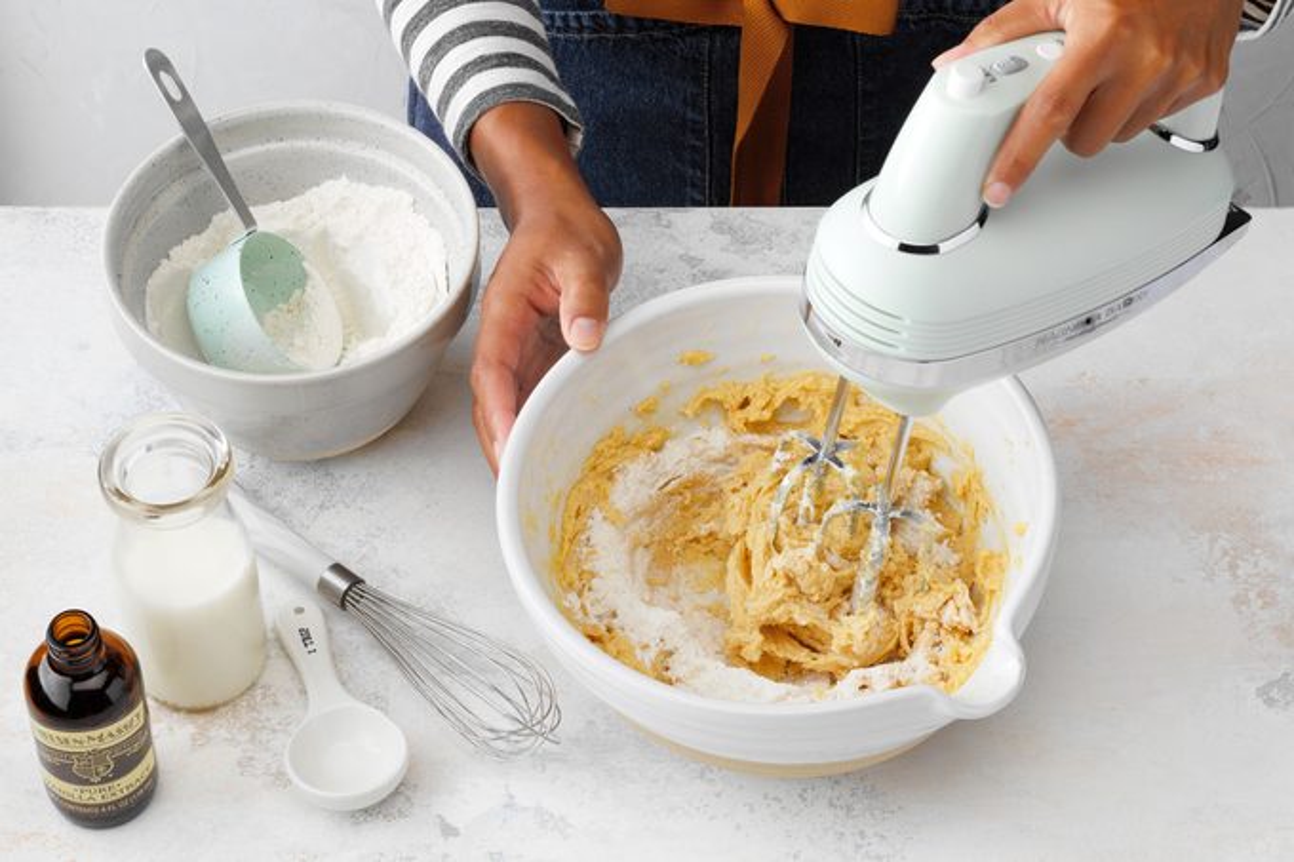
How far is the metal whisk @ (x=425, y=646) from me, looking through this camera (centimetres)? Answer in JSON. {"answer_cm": 115.8}
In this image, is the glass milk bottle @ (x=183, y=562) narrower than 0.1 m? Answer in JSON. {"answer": true}
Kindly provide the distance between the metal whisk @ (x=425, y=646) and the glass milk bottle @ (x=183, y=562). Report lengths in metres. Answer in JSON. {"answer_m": 0.128}
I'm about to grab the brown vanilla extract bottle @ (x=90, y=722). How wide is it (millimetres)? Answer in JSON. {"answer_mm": 50}
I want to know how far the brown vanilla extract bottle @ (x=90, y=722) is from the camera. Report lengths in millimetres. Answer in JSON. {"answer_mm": 1031}
